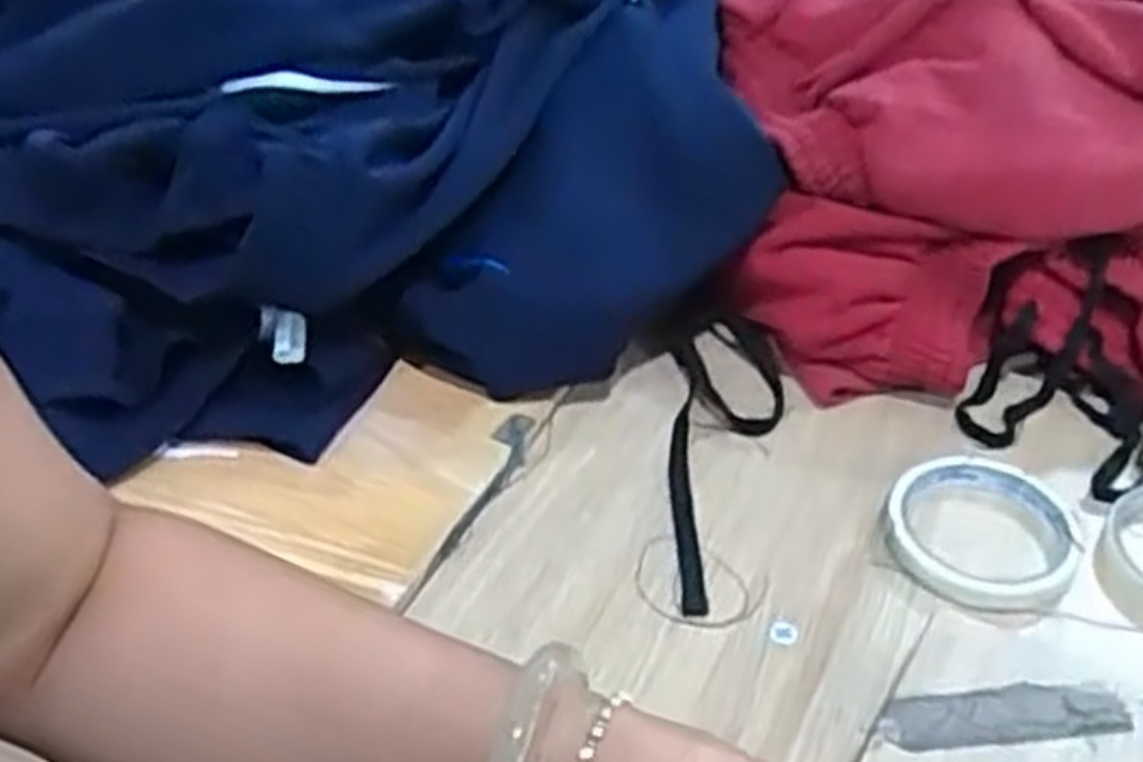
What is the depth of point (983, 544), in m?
0.61
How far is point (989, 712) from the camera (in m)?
0.48
